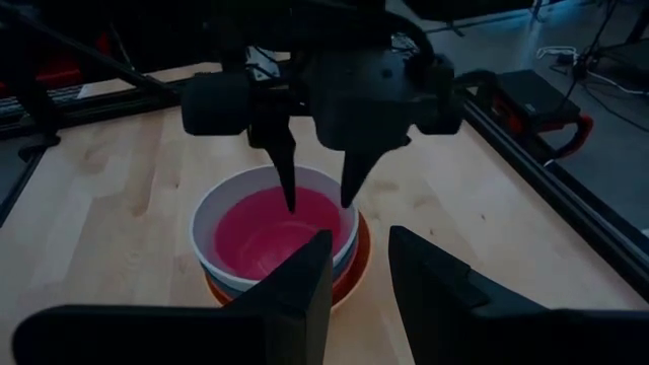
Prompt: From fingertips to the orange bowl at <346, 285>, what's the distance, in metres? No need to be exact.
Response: 0.19

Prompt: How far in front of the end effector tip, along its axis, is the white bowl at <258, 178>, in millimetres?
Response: 223

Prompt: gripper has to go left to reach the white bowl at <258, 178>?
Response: yes

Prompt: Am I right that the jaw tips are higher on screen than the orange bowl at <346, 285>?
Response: yes

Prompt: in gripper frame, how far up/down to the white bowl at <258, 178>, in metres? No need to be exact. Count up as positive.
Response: -0.06

